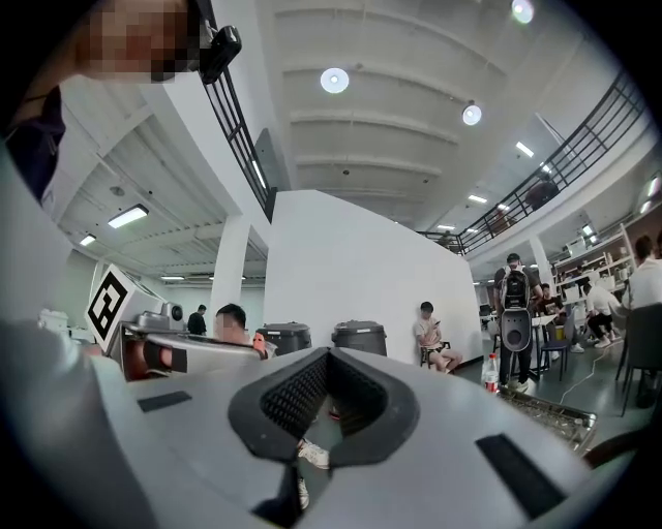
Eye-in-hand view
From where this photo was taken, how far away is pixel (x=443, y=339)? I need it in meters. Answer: approximately 2.212 m
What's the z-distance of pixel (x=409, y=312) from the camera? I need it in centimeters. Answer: approximately 232.4 cm
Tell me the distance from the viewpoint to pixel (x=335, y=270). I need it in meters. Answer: approximately 2.434 m
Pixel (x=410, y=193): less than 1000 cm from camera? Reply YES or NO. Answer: YES
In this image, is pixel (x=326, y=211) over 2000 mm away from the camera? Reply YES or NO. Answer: YES
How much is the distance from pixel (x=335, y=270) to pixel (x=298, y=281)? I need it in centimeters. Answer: approximately 60.3 cm
